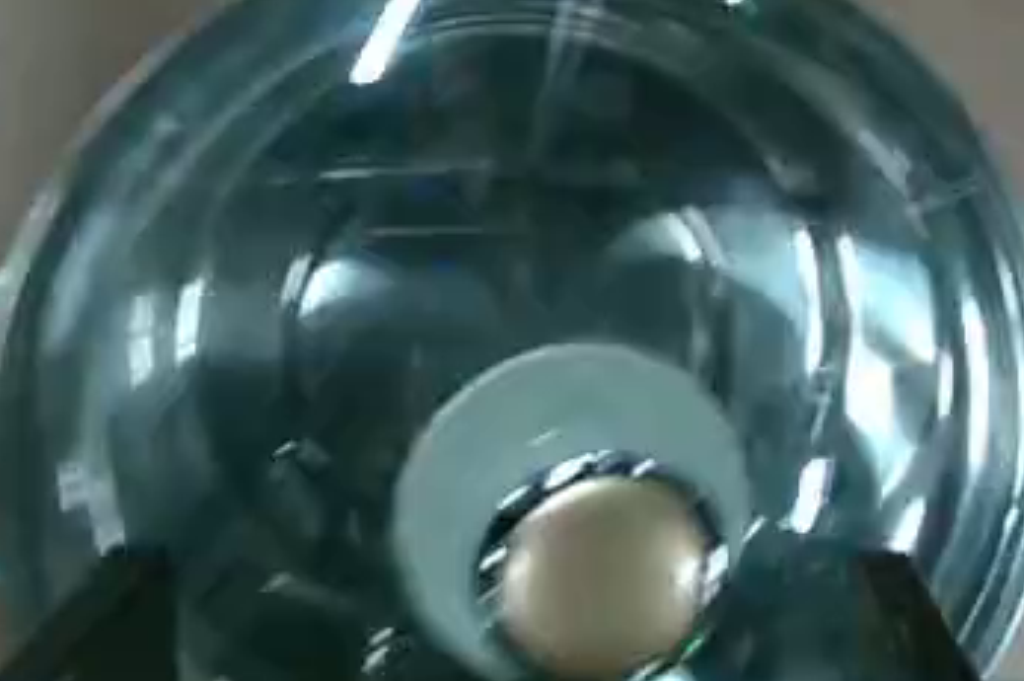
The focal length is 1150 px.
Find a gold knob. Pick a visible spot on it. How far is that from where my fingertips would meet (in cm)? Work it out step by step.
Where the fingertips would meet: pixel (518, 567), depth ≈ 15.6 cm
Gold knob: pixel (593, 569), depth ≈ 19.6 cm
Forward = object depth − fingertip depth = 19.6 − 15.6 = 4.0 cm
Right of the fingertips ≈ 1.1 cm
Down from the fingertips ≈ 1.4 cm
Distance = √(forward² + right² + down²) = √(4.0² + 1.1² + 1.4²) = 4.4 cm
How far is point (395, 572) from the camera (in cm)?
23.8
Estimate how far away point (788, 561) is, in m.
0.262
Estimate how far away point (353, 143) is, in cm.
24.6
